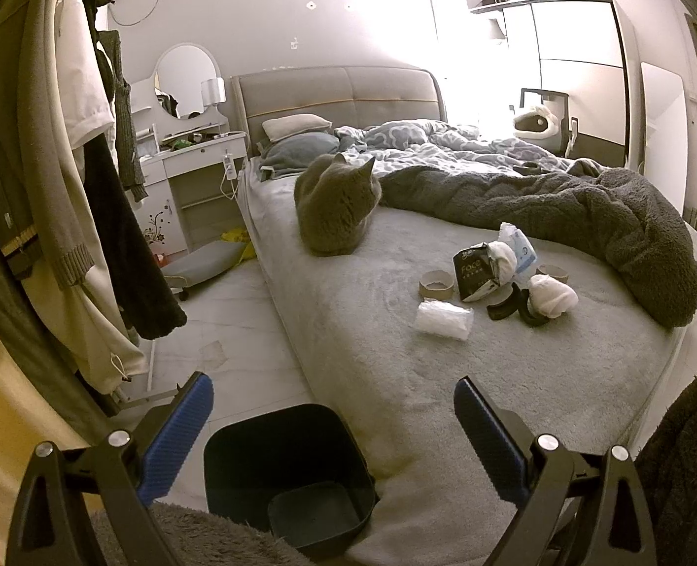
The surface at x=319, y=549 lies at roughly 262 mm from the camera.
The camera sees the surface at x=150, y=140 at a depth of 1429 mm.
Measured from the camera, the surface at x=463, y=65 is 2026 mm away.
